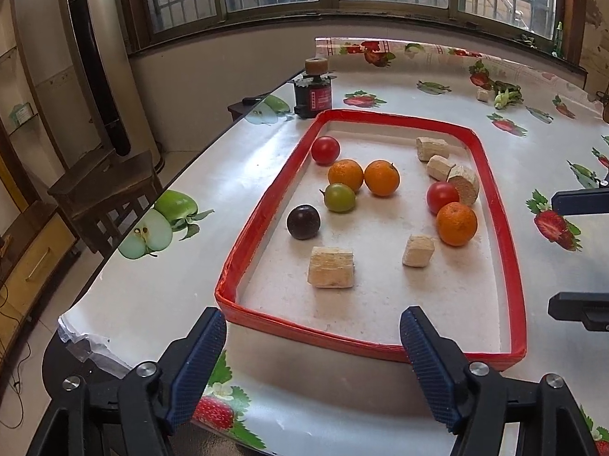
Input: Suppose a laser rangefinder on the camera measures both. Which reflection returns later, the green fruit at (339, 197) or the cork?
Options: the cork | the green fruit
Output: the cork
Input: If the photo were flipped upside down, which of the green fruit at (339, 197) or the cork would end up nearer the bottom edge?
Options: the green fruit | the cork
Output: the cork
